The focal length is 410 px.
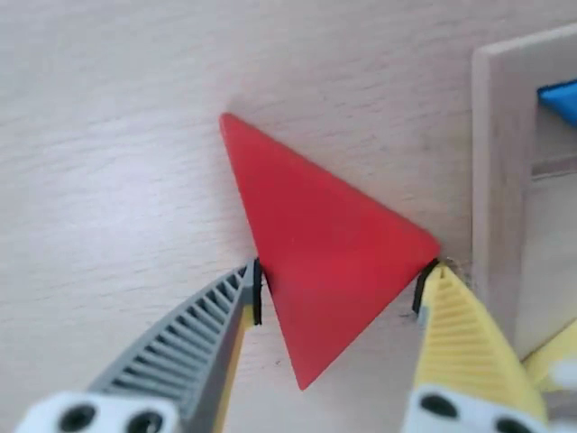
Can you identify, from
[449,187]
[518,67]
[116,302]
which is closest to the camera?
[518,67]

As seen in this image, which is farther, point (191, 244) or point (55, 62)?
point (191, 244)

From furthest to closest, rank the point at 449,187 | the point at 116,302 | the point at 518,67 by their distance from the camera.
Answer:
the point at 116,302 > the point at 449,187 > the point at 518,67

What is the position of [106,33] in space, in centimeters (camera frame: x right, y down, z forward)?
(-4.1, -4.2, 9.7)

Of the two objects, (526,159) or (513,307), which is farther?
(513,307)

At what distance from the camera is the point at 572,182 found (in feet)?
0.34

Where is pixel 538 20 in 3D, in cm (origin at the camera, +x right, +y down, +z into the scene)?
(5.8, -4.3, 9.1)

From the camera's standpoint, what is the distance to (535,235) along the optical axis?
0.372 feet

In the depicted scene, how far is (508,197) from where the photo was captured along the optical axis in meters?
0.11

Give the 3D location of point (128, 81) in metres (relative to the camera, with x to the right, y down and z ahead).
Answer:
(-0.037, -0.032, 0.102)

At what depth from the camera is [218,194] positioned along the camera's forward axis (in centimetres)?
11.6

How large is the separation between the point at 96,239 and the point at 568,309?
0.479 ft

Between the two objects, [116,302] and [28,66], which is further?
[116,302]

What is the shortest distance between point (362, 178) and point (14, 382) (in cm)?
14.8

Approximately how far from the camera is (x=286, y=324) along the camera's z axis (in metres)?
0.13

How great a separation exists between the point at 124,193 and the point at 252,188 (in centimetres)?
3.8

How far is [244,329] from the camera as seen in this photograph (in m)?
0.11

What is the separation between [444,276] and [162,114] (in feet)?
0.29

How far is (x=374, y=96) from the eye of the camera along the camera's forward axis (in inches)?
3.98

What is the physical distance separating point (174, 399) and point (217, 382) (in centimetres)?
1.1

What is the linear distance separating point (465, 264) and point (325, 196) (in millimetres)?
51

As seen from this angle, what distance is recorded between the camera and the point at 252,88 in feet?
0.34

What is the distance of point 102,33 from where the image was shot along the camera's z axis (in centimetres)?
9.7
